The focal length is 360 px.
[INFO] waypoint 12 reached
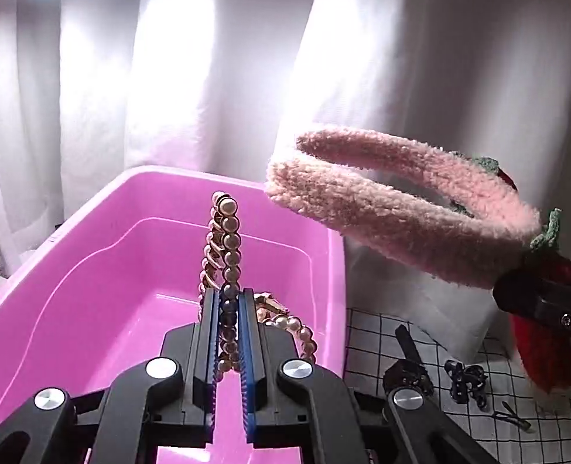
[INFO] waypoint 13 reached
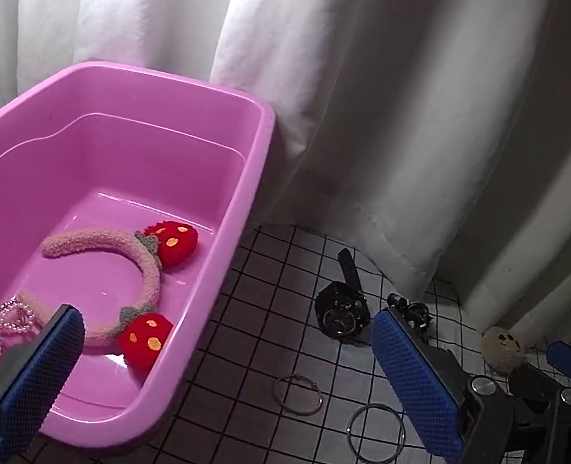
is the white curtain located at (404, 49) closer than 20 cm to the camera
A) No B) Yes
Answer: A
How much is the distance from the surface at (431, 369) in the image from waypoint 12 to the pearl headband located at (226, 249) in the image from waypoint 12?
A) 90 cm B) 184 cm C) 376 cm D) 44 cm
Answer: D
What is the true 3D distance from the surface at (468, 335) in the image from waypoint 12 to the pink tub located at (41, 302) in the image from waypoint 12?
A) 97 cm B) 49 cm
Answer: B
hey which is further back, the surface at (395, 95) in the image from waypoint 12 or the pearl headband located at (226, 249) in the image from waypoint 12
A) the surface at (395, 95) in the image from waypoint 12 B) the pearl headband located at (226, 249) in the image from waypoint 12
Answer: A
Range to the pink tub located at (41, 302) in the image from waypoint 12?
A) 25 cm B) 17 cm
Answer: A
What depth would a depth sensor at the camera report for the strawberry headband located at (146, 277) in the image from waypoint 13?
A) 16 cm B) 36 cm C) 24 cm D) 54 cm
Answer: B
